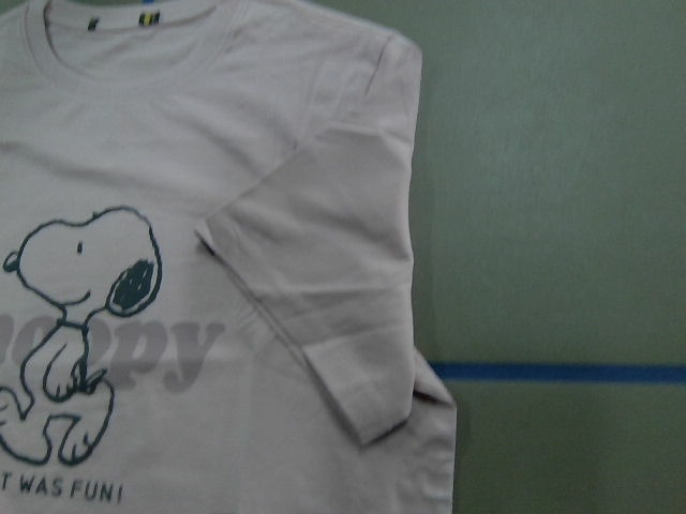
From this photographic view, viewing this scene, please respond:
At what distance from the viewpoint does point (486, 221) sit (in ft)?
0.977

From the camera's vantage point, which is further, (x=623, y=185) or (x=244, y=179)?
(x=244, y=179)

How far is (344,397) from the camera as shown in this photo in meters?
0.282

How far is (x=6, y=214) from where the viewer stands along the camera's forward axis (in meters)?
0.356

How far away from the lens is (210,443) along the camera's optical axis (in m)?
0.284

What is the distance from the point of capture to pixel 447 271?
0.962ft

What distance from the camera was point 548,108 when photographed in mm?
312

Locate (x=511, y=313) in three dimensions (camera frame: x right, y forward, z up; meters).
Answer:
(0.095, 0.281, -0.033)

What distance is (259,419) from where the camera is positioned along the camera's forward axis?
0.932ft

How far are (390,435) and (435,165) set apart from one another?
164 millimetres

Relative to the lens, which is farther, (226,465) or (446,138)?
(446,138)

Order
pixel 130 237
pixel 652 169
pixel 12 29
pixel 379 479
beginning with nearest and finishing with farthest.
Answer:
pixel 379 479 → pixel 652 169 → pixel 130 237 → pixel 12 29

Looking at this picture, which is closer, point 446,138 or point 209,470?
point 209,470

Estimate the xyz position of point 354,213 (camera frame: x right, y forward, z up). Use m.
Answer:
(0.006, 0.313, 0.026)

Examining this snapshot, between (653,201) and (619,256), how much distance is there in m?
0.039

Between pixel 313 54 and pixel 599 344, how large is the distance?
264 millimetres

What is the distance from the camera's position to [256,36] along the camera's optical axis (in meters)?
0.366

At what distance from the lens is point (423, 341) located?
0.284m

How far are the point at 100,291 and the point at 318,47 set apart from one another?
22.5 cm

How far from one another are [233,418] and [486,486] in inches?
5.62

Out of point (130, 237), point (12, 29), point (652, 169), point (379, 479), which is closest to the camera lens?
point (379, 479)

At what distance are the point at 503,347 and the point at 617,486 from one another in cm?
8.6

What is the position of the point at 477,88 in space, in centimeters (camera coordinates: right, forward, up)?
(8.7, 32.3, 10.9)
